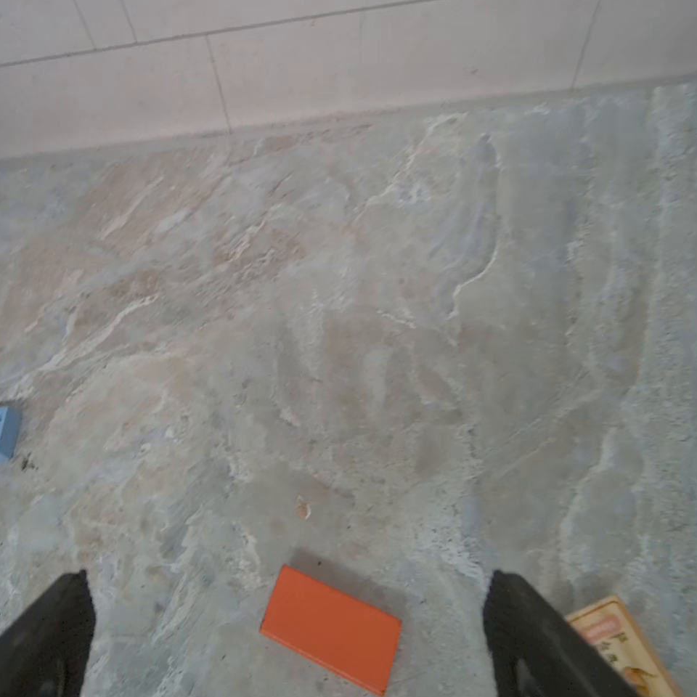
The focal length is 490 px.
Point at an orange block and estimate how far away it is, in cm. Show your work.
Position in the image: (323, 624)
Opposite edges: (270, 601), (393, 659)
Size in pixels = √((393 − 270)² + (659 − 601)²) = 136 px
Real size ≈ 5.9 cm
Distance from the camera = focal length × real size ÷ size in pixels = 490 × 5.9 ÷ 136 = 21.3 cm
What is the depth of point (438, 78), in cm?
42.9
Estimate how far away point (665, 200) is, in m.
0.337
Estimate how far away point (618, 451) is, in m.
0.258
